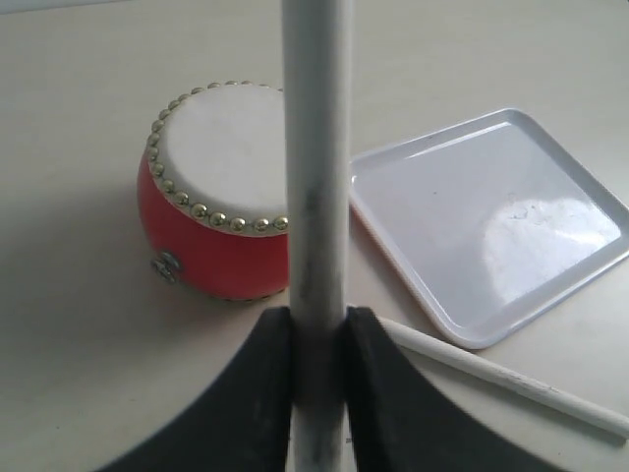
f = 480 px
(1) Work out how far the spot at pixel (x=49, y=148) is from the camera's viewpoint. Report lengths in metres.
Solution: About 0.391 m.
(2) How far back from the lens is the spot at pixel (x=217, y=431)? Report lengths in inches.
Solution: About 2.7 in.
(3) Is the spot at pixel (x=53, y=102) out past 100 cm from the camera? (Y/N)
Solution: N.
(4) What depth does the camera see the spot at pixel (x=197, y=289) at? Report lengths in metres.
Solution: About 0.346 m.
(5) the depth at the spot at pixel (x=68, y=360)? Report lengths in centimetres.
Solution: About 30.2 cm.
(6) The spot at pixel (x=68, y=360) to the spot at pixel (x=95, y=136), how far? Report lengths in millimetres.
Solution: About 191 mm.
